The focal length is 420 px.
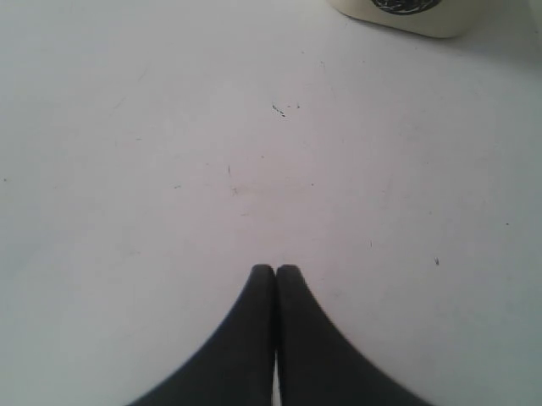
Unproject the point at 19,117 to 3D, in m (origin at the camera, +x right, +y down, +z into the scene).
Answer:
(-0.160, -0.043, 0.269)

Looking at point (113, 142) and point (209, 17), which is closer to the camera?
point (113, 142)

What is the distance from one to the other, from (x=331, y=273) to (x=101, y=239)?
12.8cm

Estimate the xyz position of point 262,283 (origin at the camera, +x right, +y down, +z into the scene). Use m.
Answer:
(-0.002, 0.024, 0.102)

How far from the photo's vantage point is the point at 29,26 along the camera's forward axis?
32.4 cm

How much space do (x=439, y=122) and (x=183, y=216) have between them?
0.712 ft

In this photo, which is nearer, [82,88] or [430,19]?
[82,88]

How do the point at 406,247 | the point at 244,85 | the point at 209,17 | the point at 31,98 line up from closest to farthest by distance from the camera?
the point at 406,247
the point at 31,98
the point at 244,85
the point at 209,17

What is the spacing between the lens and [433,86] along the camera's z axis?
0.360 meters

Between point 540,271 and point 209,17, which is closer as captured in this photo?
point 540,271

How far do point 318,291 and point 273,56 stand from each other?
0.208m

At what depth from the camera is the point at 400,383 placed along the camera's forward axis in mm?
206

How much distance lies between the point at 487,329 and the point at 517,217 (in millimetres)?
92

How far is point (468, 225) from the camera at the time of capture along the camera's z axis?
0.900 feet

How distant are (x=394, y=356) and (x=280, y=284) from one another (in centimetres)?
14.2

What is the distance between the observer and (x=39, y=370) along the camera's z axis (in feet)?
0.613

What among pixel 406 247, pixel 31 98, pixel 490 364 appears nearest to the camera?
pixel 490 364

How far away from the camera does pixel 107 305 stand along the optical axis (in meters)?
0.207

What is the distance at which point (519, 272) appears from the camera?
0.258 meters

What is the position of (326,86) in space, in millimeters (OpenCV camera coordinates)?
(46, -79, 337)

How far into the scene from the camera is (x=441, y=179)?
0.295 meters

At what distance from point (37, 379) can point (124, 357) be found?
0.036 m

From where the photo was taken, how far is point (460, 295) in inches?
9.52
